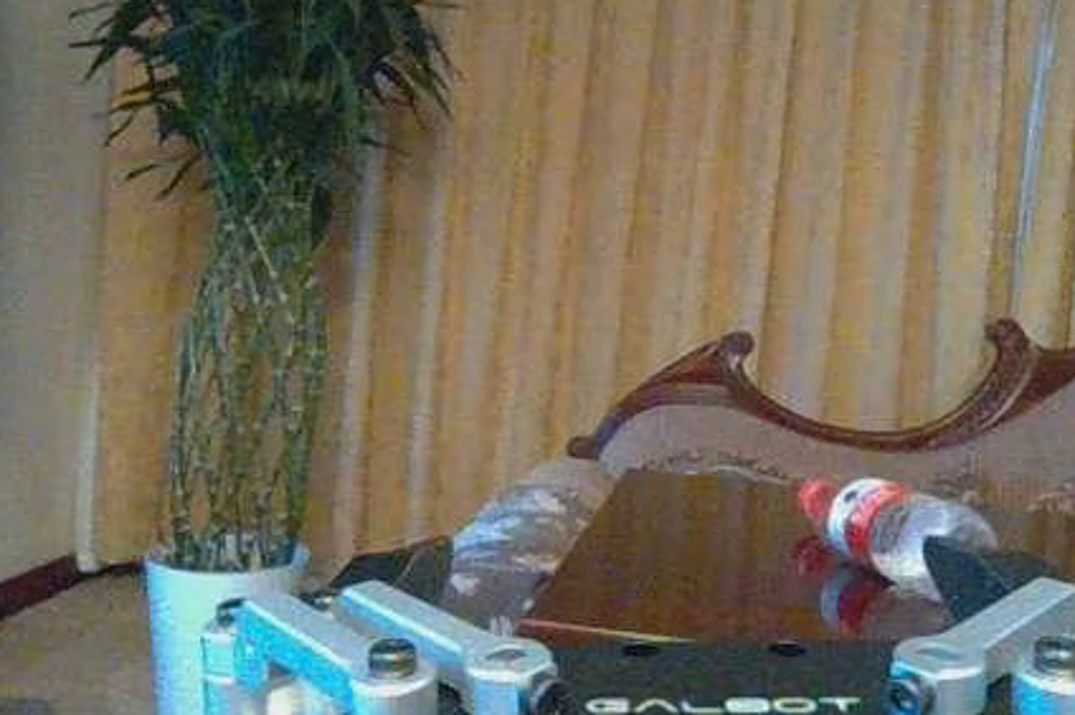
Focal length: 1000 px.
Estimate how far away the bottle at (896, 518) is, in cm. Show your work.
Actual span ≈ 5.9 cm
Edges: (880, 573), (906, 488)
Span in pixels = √((906 − 880)² + (573 − 488)²) = 89 px
Distance from the camera = focal length × actual span / span in pixels = 1000 × 5.9 / 89 = 66.3 cm
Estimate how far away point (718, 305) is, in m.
2.628
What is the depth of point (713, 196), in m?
2.616
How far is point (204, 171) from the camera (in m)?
2.669
